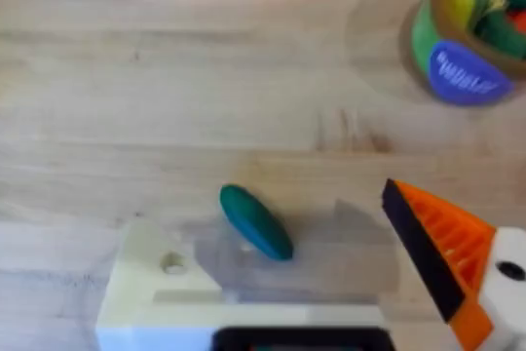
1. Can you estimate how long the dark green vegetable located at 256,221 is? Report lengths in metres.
Best guess, 0.092 metres.
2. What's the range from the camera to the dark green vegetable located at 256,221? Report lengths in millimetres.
It's about 320 millimetres away.
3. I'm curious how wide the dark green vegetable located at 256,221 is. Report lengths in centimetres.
3.6 centimetres, roughly.
